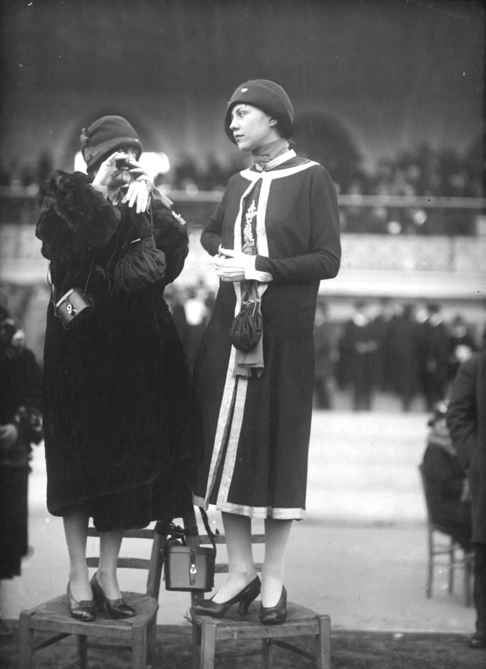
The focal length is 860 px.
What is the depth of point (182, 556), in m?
3.295
